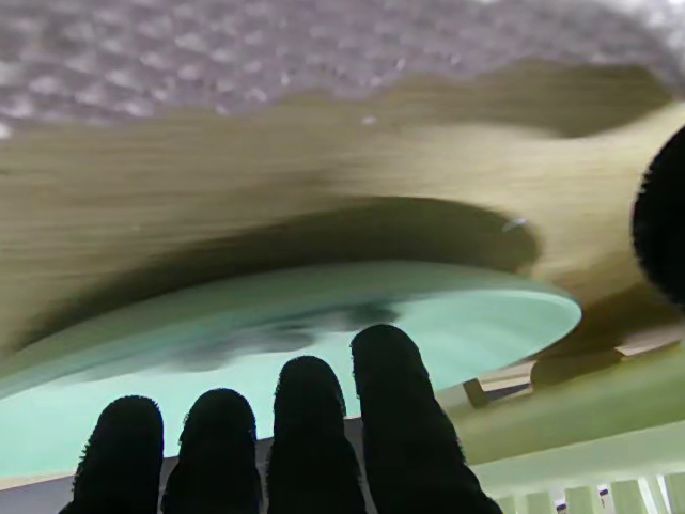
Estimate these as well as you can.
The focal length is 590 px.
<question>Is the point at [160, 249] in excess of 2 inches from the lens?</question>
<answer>yes</answer>
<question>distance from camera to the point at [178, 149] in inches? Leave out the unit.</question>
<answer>3</answer>
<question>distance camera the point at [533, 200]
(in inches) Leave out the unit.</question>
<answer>5</answer>
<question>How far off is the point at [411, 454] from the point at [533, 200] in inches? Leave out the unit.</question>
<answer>3</answer>
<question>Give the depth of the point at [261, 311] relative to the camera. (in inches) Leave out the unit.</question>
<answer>4</answer>
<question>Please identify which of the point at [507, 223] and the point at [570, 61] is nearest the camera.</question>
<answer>point at [570, 61]</answer>
